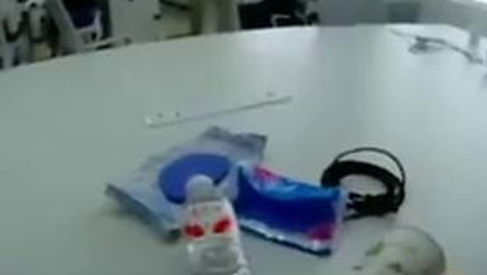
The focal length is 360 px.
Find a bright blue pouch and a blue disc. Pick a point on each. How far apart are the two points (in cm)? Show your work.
Bright blue pouch: pixel (283, 210), depth: about 38.8 cm
Blue disc: pixel (215, 167), depth: about 47.7 cm
Gap in the image plane: about 8.7 cm
Depth gap = 47.7 - 38.8 = 8.9 cm
Straight-line distance = sqrt(gap in the image plane^2 + depth gap^2) = sqrt(8.7^2 + 8.9^2) = 12.4 cm
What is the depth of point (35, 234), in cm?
36.5
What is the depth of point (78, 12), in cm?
234.6
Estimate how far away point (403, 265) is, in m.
0.255
